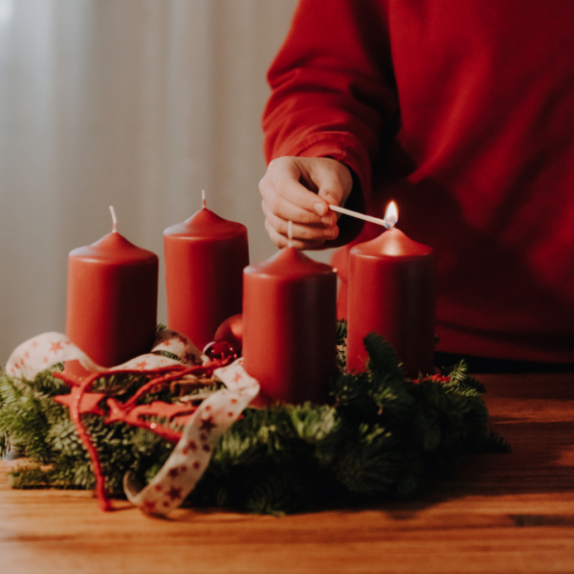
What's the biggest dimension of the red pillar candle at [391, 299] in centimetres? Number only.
12.5

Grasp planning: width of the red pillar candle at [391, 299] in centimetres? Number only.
6.5

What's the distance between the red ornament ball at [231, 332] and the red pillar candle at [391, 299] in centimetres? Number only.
13.5

